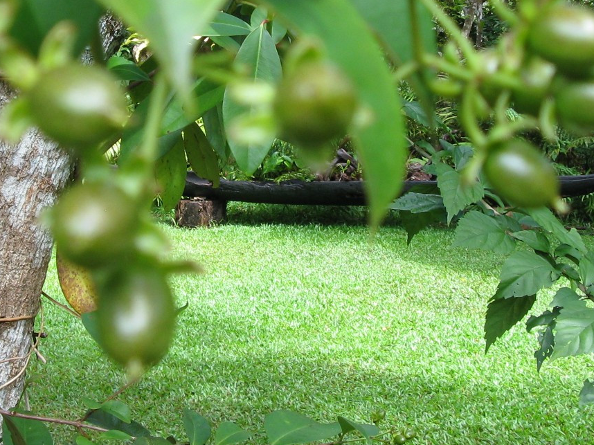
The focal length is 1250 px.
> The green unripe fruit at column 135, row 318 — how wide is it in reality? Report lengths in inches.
approximately 0.5 inches
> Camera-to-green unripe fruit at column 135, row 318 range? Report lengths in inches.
approximately 7.9 inches
